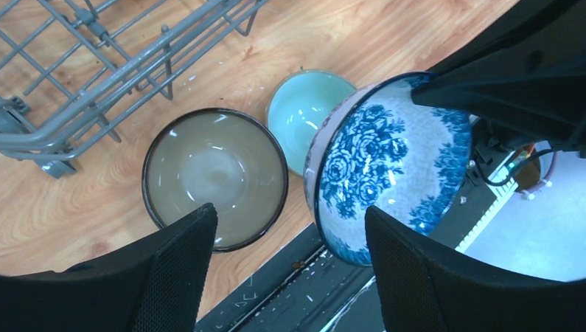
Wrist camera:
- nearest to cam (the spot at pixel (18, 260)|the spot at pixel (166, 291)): the spot at pixel (166, 291)
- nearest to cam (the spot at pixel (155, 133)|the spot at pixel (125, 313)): the spot at pixel (125, 313)
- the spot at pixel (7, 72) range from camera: 30 centimetres
